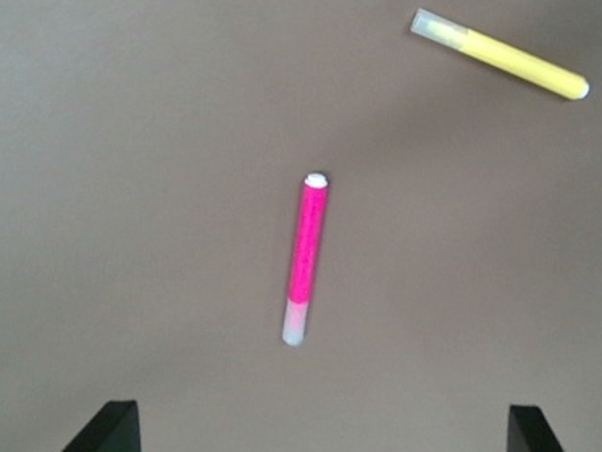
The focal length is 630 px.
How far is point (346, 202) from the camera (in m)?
0.446
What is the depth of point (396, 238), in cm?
46.1
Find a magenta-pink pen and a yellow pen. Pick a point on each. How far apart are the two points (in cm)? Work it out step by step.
Magenta-pink pen: at (315, 186), depth ≈ 43.2 cm
Yellow pen: at (473, 44), depth ≈ 41.0 cm
Gap across the image ≈ 14.1 cm
Depth gap = 43.2 - 41.0 = 2.2 cm
Straight-line distance = sqrt(gap across the image^2 + depth gap^2) = sqrt(14.1^2 + 2.2^2) = 14.3 cm
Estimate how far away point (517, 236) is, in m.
0.475
